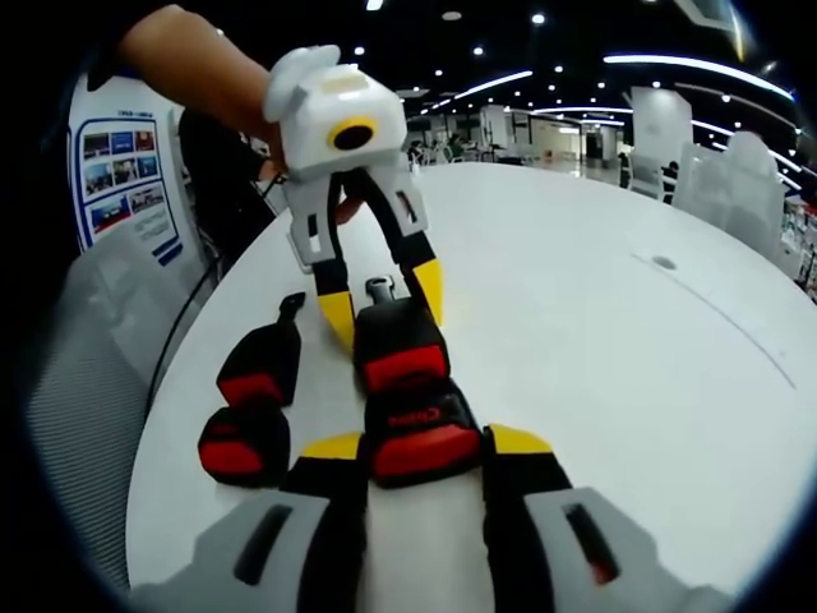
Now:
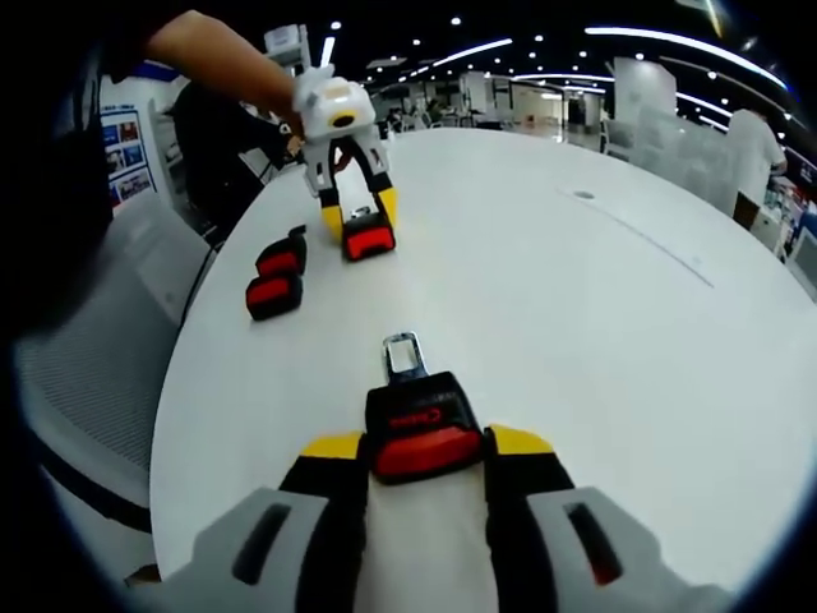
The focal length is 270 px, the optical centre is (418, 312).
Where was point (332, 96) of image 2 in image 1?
[334, 90]
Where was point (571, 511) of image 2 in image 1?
on the gripper
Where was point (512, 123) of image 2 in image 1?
[532, 158]
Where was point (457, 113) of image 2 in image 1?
[478, 147]
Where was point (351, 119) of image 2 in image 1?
[368, 134]
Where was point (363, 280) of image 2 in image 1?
hidden
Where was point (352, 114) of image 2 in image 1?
[370, 124]
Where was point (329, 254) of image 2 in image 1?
[333, 361]
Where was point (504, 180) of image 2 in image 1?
[564, 236]
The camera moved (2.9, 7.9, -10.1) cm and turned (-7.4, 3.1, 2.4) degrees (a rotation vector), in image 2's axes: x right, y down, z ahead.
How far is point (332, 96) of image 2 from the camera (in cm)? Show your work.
Same point in image 1: (334, 90)
Lens distortion: too large to triangulate
Depth by eye ≈ 18.2 cm
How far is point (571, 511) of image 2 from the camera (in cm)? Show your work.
Same point in image 1: it moves with the camera, so can't triangulate
Depth by eye ≈ 4.6 cm
